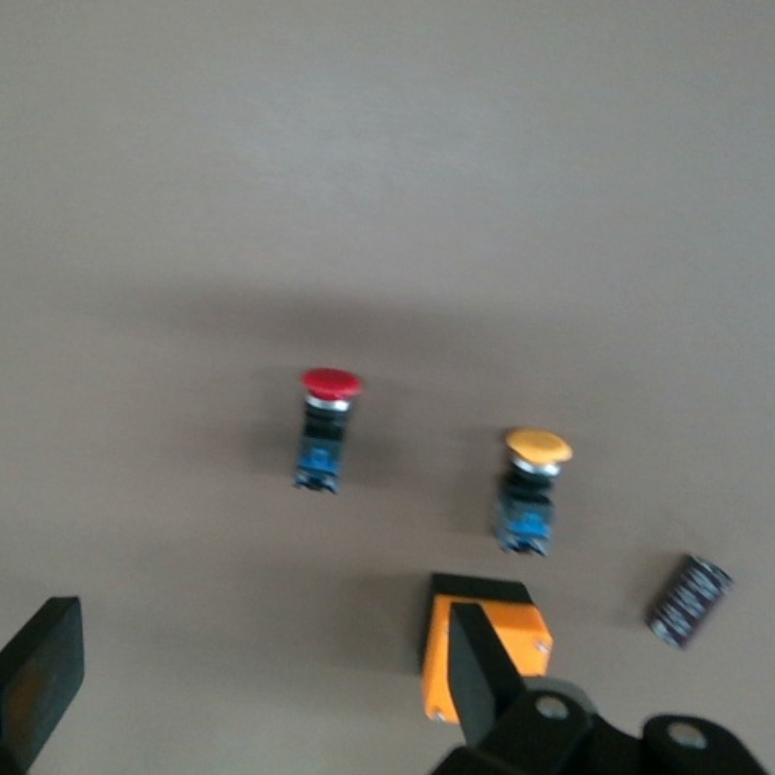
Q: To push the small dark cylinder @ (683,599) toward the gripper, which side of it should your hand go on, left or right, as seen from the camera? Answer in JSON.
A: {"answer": "right"}
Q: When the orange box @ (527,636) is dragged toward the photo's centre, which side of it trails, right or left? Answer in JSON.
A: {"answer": "right"}
